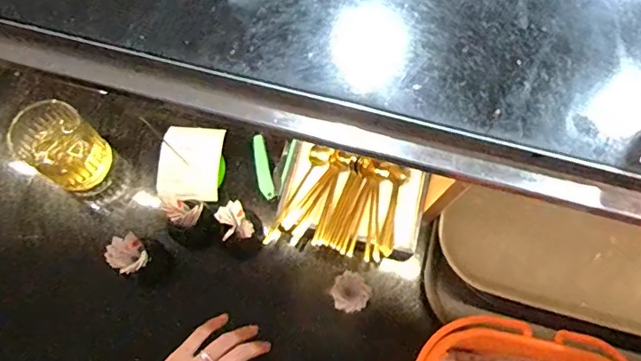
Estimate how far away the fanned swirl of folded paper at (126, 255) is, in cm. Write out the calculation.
Opposite edges: (114, 236), (133, 273)
Physical span ≈ 4.8 cm
Apparent span = sqrt((133 - 114)^2 + (273 - 236)^2) = 42 px
Focal length ≈ 500 px
Distance = focal length * physical span / apparent span = 500 * 4.8 / 42 = 57.1 cm
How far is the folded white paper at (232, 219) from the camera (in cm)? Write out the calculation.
Opposite edges: (229, 200), (241, 238)
Physical span ≈ 4.7 cm
Apparent span = sqrt((241 - 229)^2 + (238 - 200)^2) = 40 px
Distance = focal length * physical span / apparent span = 500 * 4.7 / 40 = 58.8 cm
